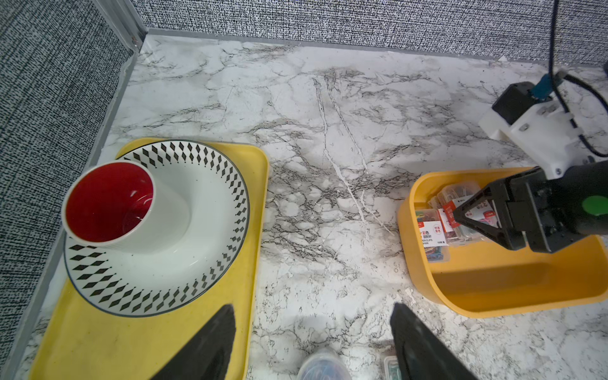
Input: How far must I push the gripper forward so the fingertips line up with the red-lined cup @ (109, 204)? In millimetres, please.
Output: about 141 mm
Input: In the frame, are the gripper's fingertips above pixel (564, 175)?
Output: nope
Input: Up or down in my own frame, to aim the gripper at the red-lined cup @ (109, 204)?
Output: down
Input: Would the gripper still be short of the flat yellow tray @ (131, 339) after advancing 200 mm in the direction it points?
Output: nope
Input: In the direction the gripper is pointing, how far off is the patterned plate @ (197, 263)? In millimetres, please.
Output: about 137 mm
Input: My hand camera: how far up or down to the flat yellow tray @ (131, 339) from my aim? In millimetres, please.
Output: down by 157 mm
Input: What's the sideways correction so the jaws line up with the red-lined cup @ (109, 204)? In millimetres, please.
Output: left by 221 mm
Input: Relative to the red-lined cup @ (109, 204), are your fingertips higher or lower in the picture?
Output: lower
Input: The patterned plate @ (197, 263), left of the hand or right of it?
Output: left
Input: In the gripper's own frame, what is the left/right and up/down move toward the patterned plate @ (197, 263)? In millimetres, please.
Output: left by 141 mm, then down by 104 mm
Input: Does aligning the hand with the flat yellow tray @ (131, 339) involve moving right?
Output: nope
